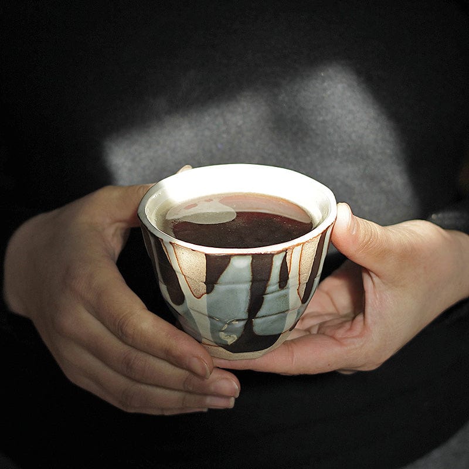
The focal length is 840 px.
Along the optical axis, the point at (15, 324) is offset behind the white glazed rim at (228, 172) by seven centimetres.
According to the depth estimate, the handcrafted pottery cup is thirty-four centimetres from the camera.
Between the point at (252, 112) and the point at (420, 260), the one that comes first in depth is the point at (420, 260).
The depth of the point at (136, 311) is forty centimetres.
